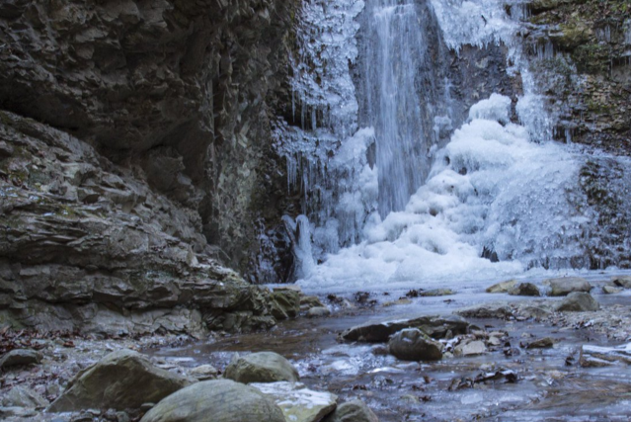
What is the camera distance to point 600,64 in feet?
57.5

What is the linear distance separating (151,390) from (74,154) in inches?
208

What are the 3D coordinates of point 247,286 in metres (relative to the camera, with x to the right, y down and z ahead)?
(-0.89, 1.04, 8.31)

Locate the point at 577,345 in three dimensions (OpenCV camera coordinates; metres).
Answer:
(2.47, 1.26, 5.31)

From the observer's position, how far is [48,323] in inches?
257

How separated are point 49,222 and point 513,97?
14.4m

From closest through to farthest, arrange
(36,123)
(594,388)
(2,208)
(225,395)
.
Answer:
1. (225,395)
2. (594,388)
3. (2,208)
4. (36,123)

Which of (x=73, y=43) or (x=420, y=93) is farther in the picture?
(x=420, y=93)

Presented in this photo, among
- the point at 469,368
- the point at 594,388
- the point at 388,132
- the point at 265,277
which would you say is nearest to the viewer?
the point at 594,388

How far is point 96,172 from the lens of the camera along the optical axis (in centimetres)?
816

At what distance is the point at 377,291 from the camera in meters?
11.4

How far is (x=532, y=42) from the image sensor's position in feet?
60.2

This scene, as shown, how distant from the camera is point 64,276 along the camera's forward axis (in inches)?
268

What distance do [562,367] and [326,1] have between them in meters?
16.1

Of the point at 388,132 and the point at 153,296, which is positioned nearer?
the point at 153,296

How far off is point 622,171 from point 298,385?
13.4 metres

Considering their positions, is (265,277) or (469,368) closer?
(469,368)

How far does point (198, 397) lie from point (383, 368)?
2.21 metres

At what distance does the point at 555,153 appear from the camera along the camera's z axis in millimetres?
15859

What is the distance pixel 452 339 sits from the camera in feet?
19.4

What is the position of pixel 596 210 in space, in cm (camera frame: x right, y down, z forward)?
(670, -4, 1365)

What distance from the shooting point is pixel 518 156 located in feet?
52.3

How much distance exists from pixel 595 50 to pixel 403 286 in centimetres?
1074
